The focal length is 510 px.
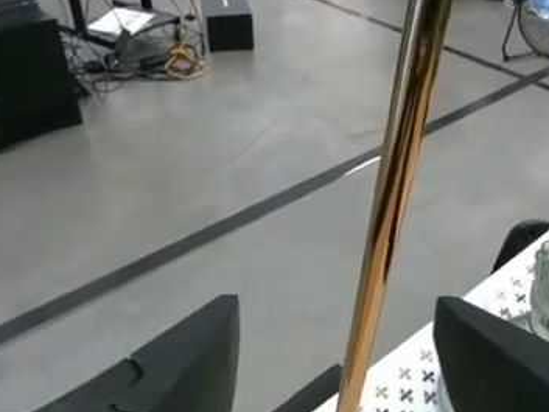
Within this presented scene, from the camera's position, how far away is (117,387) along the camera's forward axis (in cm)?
6.5

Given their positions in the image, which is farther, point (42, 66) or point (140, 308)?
point (42, 66)

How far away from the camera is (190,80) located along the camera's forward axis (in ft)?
9.175

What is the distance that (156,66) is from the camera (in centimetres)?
291.5

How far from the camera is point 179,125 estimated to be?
2408 millimetres

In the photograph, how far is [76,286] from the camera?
1.600m

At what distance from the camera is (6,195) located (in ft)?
6.471

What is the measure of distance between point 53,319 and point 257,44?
2239 millimetres

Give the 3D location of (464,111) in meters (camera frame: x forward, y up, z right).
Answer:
(2.529, 0.478, 0.960)

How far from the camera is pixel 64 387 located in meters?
1.319

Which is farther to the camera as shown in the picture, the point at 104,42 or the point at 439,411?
the point at 104,42

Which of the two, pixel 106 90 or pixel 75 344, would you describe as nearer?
pixel 75 344

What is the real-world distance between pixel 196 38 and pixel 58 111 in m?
1.117

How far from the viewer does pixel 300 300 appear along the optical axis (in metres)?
1.552

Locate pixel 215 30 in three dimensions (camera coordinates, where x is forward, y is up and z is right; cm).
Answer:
(300.5, 102.5, -34.3)

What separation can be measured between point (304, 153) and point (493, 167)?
0.816m

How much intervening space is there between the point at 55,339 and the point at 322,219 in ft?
3.161
